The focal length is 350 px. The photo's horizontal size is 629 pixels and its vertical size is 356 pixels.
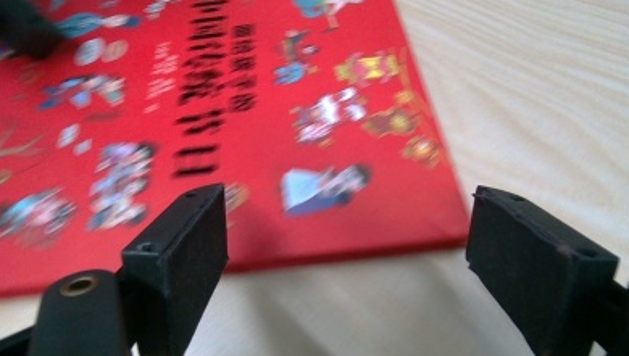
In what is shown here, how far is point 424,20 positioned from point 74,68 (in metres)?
0.167

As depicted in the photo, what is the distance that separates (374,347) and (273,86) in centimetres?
9.8

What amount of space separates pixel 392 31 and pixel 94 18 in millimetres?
146

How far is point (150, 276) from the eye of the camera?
0.197ft

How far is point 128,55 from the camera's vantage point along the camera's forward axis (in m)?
0.155

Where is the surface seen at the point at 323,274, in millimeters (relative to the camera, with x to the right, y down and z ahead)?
(3, 31, 112)

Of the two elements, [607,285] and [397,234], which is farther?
[397,234]

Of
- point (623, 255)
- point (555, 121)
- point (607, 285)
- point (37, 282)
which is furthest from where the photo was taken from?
point (555, 121)

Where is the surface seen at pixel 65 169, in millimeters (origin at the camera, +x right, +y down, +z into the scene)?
(-81, -3, 113)

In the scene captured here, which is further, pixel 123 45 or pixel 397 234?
pixel 123 45

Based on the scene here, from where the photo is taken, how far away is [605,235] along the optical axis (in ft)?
0.388

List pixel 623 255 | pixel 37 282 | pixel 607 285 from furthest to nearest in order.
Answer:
pixel 623 255
pixel 37 282
pixel 607 285

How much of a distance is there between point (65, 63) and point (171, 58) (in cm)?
4.9

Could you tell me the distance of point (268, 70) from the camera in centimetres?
14.2

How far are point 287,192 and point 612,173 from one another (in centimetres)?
12.1

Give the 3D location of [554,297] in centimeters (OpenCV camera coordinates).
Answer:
(4.3, 2.2, 6.3)

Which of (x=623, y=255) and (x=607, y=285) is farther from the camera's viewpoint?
(x=623, y=255)

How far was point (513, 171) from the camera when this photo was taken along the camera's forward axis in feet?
0.434

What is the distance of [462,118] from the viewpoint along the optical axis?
146mm

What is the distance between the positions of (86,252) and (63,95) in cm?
7.8

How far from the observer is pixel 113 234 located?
99mm

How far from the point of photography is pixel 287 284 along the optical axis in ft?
0.371

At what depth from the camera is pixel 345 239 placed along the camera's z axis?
0.326 feet
